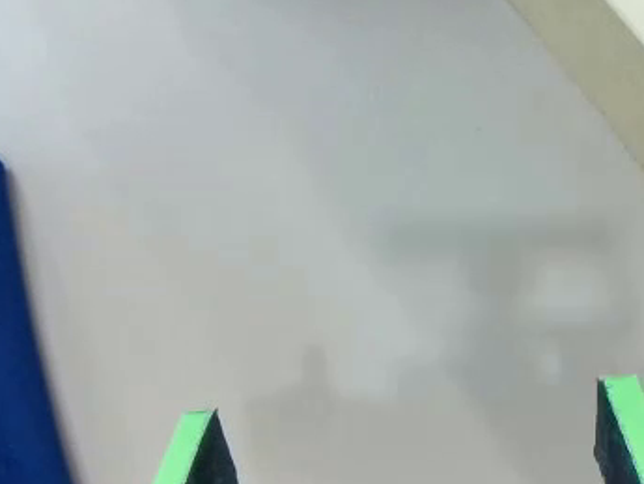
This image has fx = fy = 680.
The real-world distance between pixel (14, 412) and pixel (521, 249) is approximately 0.219 meters.
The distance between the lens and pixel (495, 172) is 0.244 meters.
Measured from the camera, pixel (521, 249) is 0.240 meters away.
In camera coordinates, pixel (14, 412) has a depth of 0.267 meters.
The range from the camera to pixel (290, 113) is 0.266 meters.
